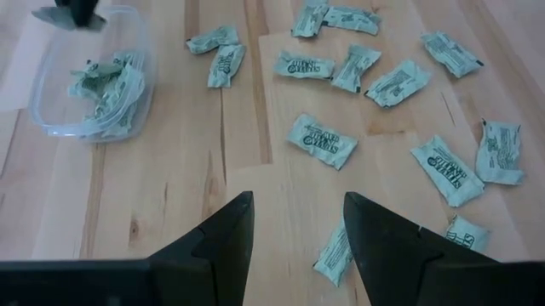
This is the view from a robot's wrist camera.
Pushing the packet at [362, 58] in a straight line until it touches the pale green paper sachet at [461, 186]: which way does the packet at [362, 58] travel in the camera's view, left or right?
Right.
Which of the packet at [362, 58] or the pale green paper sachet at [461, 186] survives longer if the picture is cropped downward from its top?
The pale green paper sachet.
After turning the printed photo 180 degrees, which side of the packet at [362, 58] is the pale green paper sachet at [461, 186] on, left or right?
Left.
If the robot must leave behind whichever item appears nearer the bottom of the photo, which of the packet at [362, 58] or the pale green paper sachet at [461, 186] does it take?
The packet.
